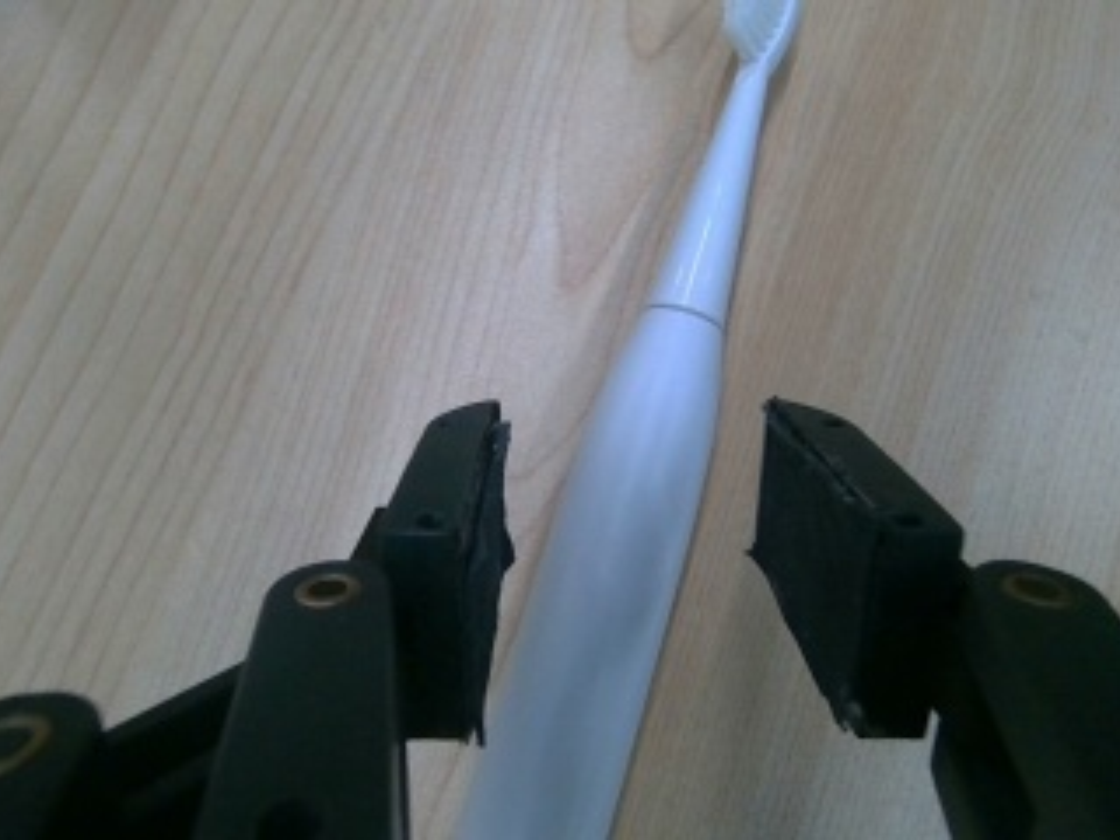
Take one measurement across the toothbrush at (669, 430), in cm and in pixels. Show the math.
Actual span ≈ 2.3 cm
Opposite edges: (596, 409), (710, 442)
Span in the image = √((710 − 596)² + (442 − 409)²) = 119 px
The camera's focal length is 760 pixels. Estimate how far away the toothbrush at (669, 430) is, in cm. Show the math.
Depth = focal length × actual span / span in the image = 760 × 2.3 / 119 = 14.7 cm
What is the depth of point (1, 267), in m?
0.163
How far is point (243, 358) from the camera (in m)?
0.158
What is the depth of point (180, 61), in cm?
17.1
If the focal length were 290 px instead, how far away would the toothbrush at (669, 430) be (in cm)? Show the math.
Depth = focal length × actual span / span in the image = 290 × 2.3 / 119 = 5.6 cm
